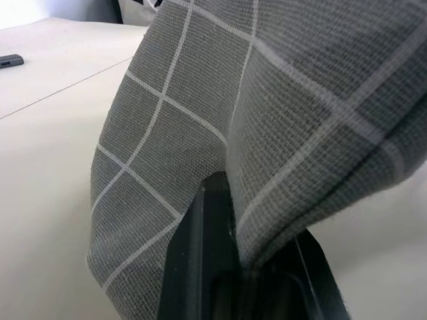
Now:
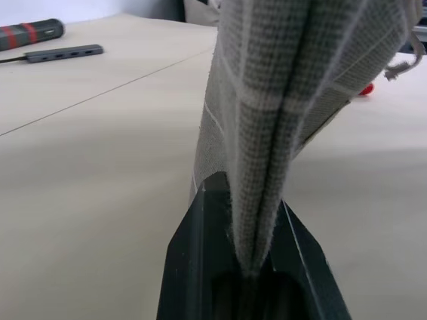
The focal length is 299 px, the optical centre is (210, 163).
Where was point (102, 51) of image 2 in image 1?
[22, 62]
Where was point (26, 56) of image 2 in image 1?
out of view
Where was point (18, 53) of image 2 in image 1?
out of view
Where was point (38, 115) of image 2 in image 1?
out of view
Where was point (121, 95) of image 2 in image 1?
[38, 111]
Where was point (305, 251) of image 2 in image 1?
on the gripper
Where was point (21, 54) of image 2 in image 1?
out of view
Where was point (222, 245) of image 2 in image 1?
on the gripper
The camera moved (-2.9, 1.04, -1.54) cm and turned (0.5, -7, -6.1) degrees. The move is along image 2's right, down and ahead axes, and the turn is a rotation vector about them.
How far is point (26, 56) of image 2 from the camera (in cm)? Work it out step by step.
In image 1: out of view, so can't triangulate
Depth by eye ≈ 41.7 cm
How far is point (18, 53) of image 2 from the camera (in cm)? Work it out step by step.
In image 1: out of view, so can't triangulate
Depth by eye ≈ 46.3 cm
